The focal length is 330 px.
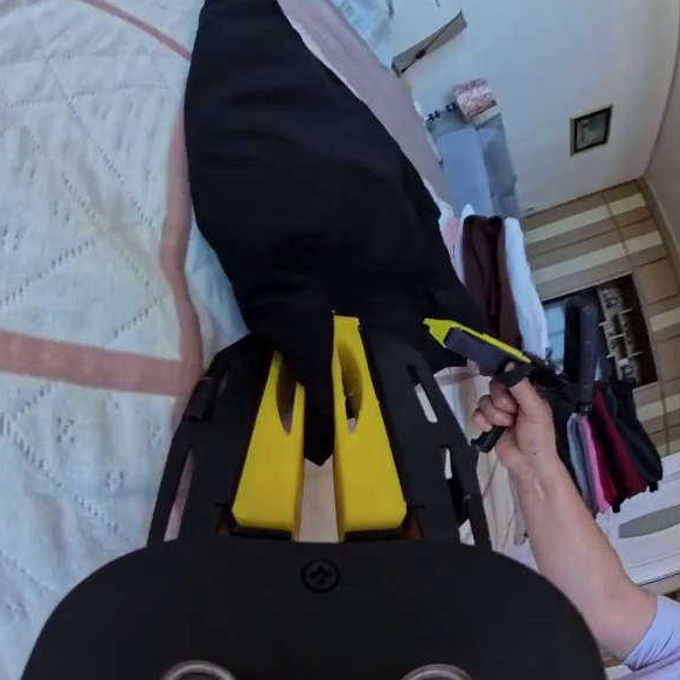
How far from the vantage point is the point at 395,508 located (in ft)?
0.215

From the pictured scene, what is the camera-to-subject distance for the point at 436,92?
1.821 m

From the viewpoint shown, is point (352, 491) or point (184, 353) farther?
point (184, 353)

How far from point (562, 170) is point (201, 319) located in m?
3.940

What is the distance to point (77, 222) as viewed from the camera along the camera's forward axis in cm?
10.0

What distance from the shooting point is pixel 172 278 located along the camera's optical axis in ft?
0.449

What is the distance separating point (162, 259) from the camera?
0.440 feet

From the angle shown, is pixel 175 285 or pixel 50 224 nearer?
pixel 50 224

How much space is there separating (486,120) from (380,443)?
2739 mm

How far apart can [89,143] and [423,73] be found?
2.342 metres

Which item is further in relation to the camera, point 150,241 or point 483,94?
point 483,94

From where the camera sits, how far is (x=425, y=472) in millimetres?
73

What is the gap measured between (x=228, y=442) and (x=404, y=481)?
4.3 cm

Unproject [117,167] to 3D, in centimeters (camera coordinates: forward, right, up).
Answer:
(11.8, -10.4, 8.1)

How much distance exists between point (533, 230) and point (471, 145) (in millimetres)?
2377

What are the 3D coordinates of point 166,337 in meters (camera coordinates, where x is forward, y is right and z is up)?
(0.129, -0.075, 0.001)

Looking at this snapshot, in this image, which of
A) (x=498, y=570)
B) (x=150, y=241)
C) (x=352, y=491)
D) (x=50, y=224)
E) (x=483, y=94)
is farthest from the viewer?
(x=483, y=94)

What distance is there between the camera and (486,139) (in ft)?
6.582

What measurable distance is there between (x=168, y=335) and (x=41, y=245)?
0.066 metres

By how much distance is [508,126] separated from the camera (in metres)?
2.159

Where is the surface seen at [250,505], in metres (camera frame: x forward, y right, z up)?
(0.064, -0.019, -0.036)

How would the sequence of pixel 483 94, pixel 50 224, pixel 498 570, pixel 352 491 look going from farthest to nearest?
pixel 483 94
pixel 50 224
pixel 352 491
pixel 498 570

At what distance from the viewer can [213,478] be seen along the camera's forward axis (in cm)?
6.7
